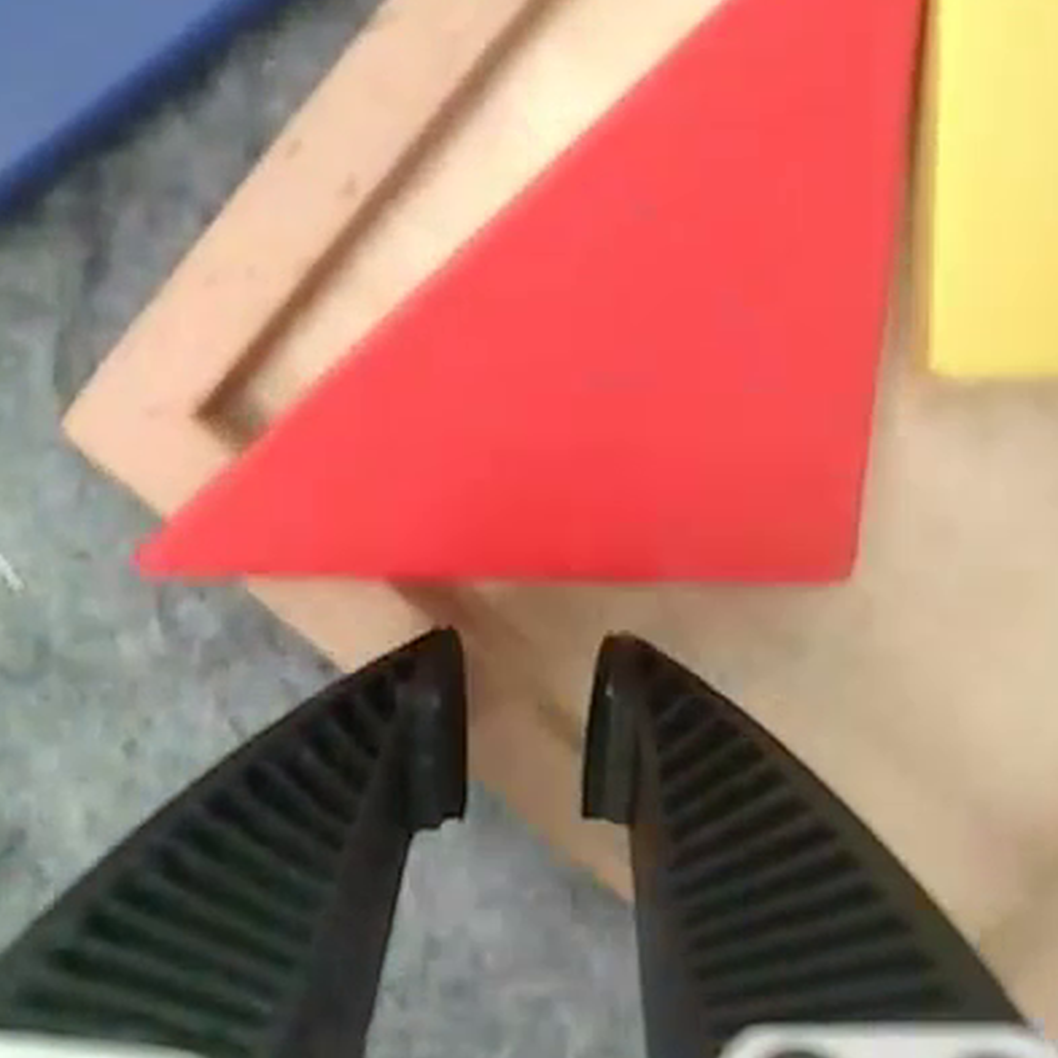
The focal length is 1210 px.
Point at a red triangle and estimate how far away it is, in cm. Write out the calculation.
Location: (625, 391)
Edges: (528, 190), (855, 540)
Size in the image = sqrt((855 - 528)^2 + (540 - 190)^2) = 479 px
Physical size: about 4.5 cm
Distance from the camera = focal length * physical size / size in the image = 1210 * 4.5 / 479 = 11.4 cm
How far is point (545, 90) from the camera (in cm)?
11.5
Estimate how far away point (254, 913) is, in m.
0.086
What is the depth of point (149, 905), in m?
0.086
